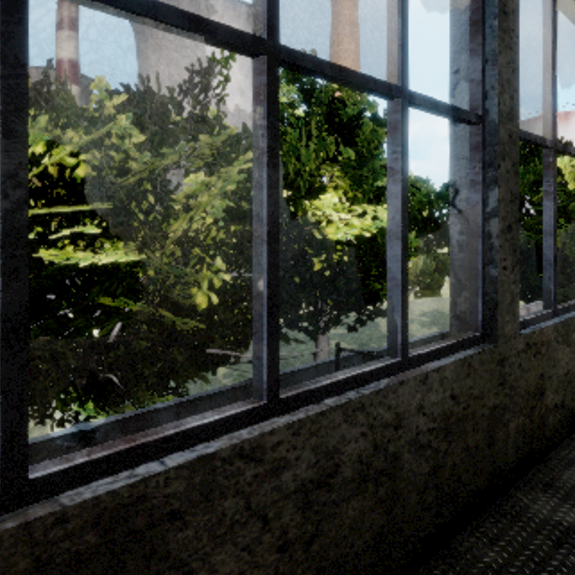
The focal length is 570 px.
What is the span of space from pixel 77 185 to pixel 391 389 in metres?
6.63

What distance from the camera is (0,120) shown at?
1.29m

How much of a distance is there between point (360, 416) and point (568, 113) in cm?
6030

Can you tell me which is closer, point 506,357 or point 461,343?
point 461,343

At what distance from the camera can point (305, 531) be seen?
85.4 inches

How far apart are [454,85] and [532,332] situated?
1.70 meters

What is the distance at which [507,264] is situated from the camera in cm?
353

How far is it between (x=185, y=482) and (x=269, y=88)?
51.6 inches

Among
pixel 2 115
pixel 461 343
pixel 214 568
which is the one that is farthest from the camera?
pixel 461 343

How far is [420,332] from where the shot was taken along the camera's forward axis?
34.5 m

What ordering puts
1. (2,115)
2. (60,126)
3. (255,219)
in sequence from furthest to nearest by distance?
(60,126), (255,219), (2,115)

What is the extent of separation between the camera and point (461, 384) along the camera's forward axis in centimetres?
311

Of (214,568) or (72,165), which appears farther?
(72,165)

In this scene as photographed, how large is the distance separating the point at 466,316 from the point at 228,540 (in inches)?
87.2

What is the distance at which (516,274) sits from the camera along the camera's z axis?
3.65 metres

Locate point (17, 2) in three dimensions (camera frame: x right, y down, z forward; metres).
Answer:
(-0.65, -0.68, 1.29)

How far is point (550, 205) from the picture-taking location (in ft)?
14.4

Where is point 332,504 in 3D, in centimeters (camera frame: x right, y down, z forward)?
(17, 81, 229)

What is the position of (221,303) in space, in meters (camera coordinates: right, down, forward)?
(-1.00, 0.22, 8.62)

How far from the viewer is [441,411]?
2950mm

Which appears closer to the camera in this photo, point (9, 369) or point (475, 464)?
point (9, 369)

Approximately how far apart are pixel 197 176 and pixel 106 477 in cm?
790

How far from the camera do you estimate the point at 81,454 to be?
5.22 ft
